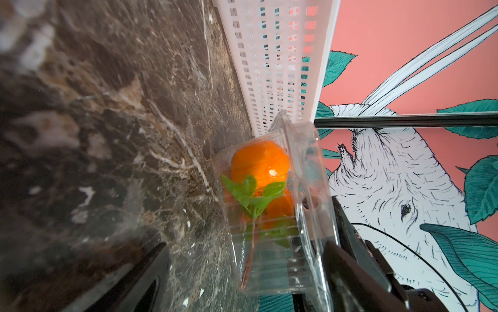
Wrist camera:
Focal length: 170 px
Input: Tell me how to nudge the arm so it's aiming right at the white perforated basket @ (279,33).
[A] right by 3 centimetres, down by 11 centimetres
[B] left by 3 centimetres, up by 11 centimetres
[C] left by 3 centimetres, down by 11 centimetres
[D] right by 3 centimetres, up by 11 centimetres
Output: D
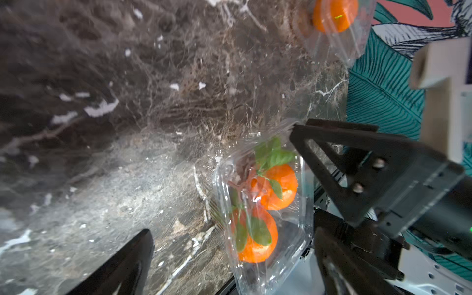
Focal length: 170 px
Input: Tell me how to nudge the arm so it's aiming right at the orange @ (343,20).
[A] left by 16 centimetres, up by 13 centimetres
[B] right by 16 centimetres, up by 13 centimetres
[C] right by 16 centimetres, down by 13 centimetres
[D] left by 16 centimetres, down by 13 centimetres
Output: B
